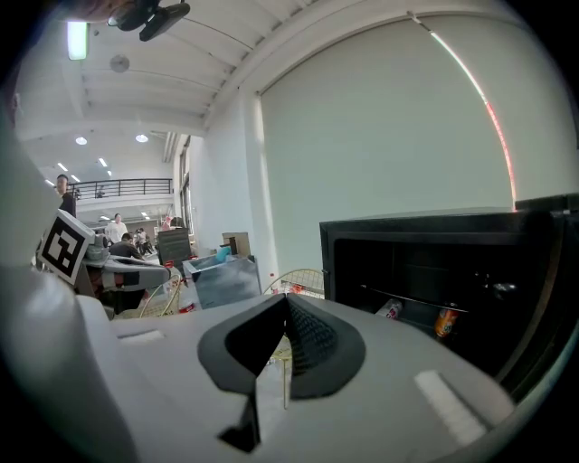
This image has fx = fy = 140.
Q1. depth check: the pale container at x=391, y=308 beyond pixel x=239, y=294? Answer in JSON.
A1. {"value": false}

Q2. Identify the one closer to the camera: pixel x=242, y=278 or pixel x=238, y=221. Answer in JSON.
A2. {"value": "pixel x=242, y=278"}

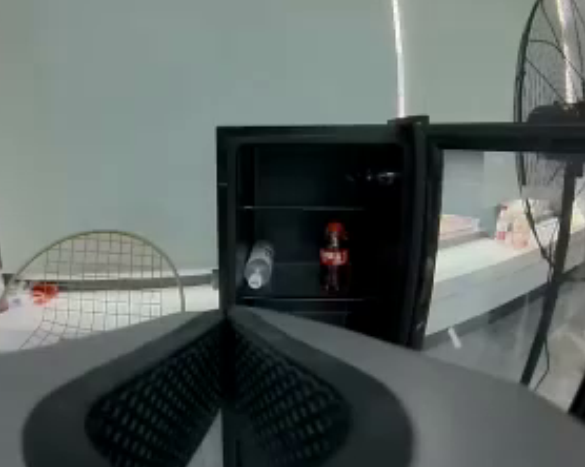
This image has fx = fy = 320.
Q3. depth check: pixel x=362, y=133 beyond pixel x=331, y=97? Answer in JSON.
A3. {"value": false}

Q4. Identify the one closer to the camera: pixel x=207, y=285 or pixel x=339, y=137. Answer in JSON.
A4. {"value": "pixel x=339, y=137"}

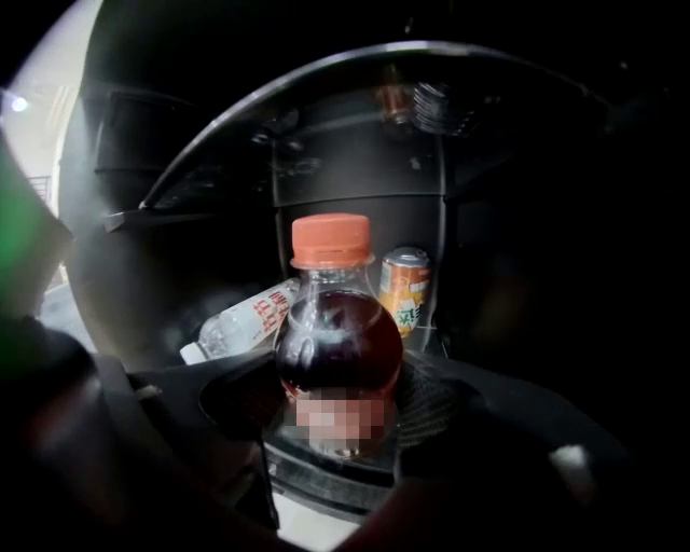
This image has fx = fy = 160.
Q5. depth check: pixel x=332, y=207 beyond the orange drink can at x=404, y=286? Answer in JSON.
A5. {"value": true}

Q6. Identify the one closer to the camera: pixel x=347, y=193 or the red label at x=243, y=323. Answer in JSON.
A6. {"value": "red label at x=243, y=323"}

